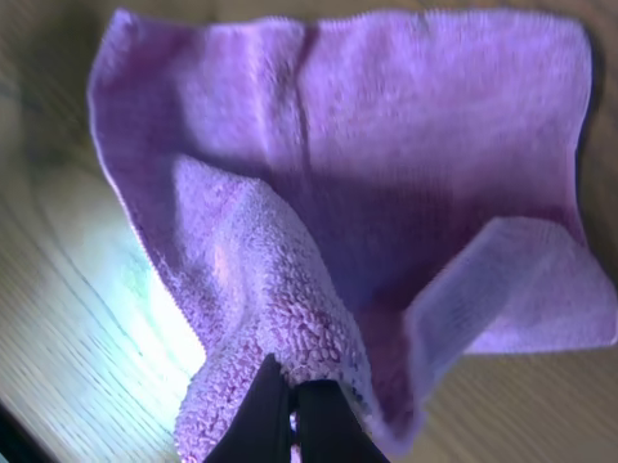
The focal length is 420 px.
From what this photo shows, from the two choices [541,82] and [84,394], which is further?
[84,394]

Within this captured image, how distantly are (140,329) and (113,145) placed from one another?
12.5cm

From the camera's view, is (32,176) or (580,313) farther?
(32,176)

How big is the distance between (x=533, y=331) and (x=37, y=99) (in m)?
0.332

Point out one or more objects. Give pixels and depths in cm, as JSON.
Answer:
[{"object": "purple cloth", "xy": [367, 169], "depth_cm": 22.6}]

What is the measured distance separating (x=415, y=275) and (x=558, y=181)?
87 mm

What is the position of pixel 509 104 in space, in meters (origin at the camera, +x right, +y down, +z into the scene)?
(0.101, -0.065, 0.217)

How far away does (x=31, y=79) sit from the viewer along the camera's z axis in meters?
0.275

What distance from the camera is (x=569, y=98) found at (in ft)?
0.700

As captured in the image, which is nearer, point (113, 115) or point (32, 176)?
point (113, 115)

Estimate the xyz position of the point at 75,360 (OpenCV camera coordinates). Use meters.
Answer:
(-0.167, 0.092, 0.287)

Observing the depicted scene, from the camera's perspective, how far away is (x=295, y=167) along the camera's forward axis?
0.751ft

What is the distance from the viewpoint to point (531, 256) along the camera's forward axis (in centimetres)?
18.1

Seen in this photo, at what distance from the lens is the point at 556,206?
0.728ft

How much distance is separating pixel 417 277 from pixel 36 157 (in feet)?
0.871

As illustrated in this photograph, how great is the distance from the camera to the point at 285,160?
22.9cm

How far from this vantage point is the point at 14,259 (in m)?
0.290

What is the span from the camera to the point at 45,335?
0.290 meters
